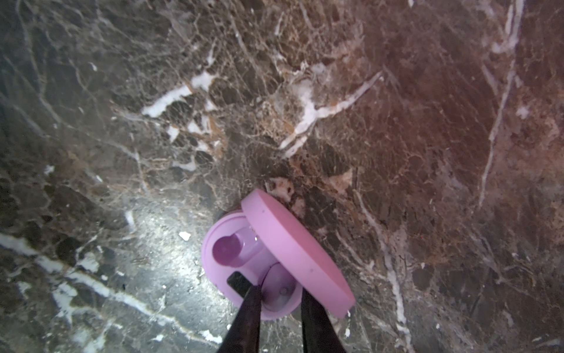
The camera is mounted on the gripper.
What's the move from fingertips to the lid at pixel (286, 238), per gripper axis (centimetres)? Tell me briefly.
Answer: 0.3 cm to the right, 4.4 cm up and 1.2 cm back.
